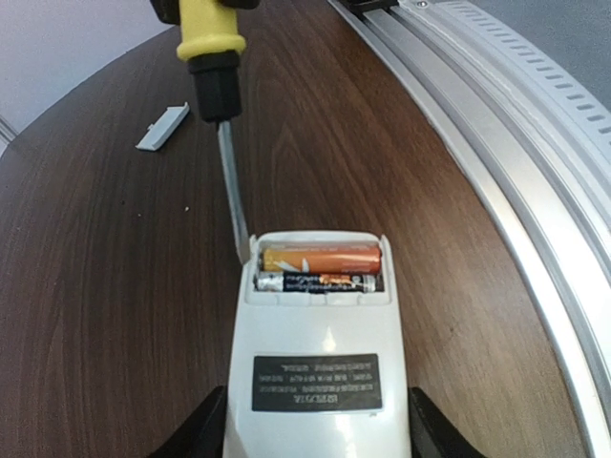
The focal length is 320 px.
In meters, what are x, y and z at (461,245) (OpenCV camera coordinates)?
(0.066, 0.003, 0.132)

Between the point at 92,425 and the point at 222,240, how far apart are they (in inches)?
5.23

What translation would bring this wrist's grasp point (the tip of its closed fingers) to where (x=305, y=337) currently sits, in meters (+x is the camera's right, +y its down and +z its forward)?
(-0.003, -0.023, 0.001)

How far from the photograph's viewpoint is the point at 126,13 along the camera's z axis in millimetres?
395

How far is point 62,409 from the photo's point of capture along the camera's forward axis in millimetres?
137

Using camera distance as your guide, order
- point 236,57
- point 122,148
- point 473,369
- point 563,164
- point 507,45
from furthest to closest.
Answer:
1. point 122,148
2. point 507,45
3. point 563,164
4. point 473,369
5. point 236,57

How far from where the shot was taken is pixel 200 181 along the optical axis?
7.65 inches

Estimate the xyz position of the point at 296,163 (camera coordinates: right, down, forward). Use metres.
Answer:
(-0.010, -0.043, 0.180)

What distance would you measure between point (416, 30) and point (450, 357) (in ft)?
0.848

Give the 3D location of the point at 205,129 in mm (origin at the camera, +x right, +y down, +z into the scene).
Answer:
(-81, -82, 223)

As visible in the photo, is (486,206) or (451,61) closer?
(486,206)

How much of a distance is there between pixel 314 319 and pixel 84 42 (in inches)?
25.35

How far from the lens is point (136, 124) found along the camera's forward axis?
0.870 ft

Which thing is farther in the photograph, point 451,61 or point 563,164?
point 451,61

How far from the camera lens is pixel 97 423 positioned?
12.9cm

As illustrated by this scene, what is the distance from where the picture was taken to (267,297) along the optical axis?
104 mm

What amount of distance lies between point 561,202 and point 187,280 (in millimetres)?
196

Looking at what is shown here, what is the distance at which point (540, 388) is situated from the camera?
9.4 cm

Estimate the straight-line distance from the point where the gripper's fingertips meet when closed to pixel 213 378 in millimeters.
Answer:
60

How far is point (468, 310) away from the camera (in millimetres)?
118

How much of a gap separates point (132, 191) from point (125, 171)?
1.27 inches

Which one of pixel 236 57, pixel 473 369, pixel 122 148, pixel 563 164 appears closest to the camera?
pixel 236 57

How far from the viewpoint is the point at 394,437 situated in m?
0.074

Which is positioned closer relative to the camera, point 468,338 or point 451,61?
point 468,338

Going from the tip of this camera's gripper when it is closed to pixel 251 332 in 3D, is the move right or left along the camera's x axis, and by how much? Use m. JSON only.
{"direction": "left", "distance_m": 0.020}

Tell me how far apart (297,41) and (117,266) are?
0.244m

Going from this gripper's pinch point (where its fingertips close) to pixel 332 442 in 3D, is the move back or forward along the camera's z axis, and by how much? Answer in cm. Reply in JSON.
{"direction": "back", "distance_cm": 2.0}
